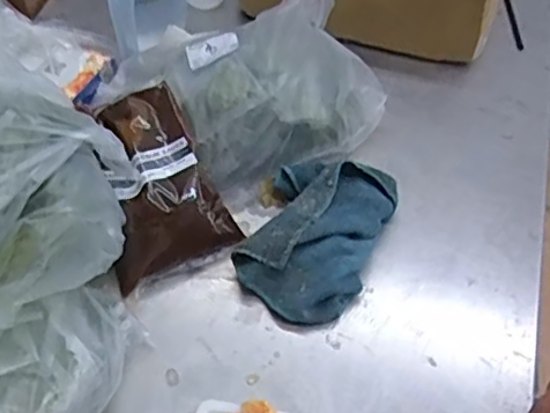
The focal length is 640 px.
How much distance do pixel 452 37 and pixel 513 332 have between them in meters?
0.402

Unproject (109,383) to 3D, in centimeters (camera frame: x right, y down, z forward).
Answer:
(-14.7, 15.7, 55.8)

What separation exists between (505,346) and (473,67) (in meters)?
0.391

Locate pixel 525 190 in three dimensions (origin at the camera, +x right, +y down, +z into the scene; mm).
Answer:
(279, -18, 731)

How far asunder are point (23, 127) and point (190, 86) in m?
0.192

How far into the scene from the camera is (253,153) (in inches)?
27.88

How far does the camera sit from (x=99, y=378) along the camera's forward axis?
54.9 centimetres

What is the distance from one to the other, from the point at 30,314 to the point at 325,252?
0.913ft

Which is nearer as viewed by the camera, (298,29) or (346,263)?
(346,263)

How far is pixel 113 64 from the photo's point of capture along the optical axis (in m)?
0.782

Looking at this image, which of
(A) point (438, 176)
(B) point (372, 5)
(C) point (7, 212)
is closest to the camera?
(C) point (7, 212)

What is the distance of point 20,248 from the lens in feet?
1.752

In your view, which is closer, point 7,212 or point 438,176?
point 7,212

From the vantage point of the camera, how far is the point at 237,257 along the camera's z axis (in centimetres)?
64.2

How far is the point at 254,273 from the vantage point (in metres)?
0.638

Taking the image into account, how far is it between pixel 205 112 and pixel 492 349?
377mm

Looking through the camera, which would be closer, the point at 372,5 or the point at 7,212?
the point at 7,212

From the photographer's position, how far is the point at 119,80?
768mm

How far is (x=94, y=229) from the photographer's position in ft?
1.980

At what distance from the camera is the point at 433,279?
663mm

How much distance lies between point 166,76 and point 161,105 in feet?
0.139

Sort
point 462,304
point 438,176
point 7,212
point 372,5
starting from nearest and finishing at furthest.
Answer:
point 7,212 < point 462,304 < point 438,176 < point 372,5

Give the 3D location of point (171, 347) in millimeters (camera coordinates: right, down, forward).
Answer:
(-101, 138, 618)
